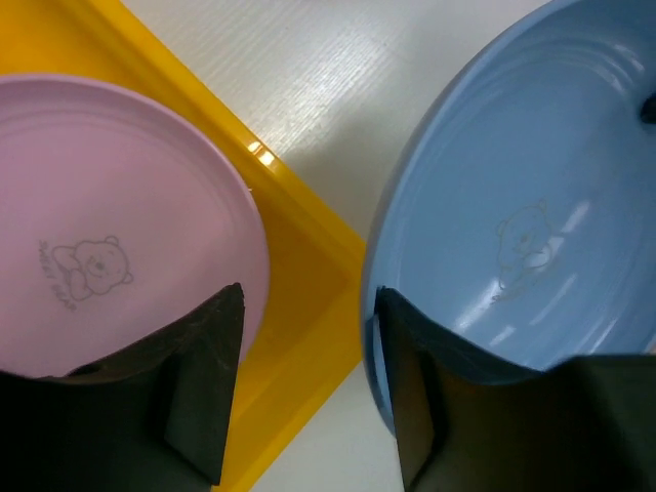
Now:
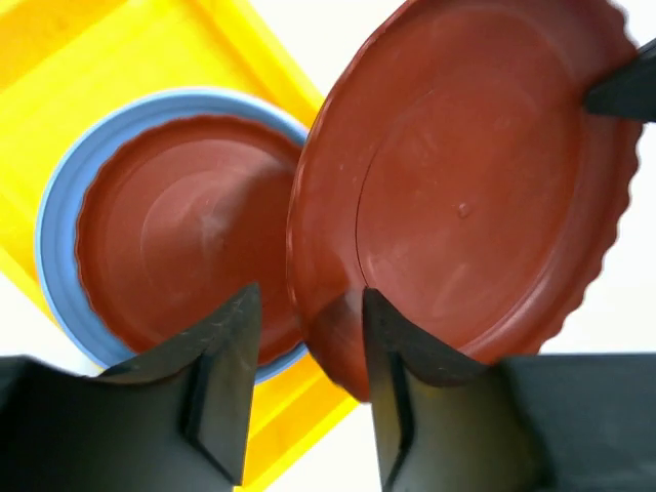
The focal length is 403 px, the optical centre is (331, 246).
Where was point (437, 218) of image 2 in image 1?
moved
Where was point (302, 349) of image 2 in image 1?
hidden
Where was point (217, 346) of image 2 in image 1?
on the gripper
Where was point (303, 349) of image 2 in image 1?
hidden
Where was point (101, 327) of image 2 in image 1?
out of view
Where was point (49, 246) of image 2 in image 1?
out of view
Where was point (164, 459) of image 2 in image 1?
on the gripper
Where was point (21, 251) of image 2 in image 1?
out of view
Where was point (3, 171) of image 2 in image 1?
out of view
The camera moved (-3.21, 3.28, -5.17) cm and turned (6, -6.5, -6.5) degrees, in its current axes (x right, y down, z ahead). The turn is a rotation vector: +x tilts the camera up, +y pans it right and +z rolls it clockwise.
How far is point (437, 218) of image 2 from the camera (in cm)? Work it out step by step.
Match in image 1: it moved, so can't triangulate
Depth: about 17.1 cm
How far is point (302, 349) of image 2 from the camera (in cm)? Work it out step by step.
Match in image 1: hidden, so can't triangulate
Depth: about 28.0 cm
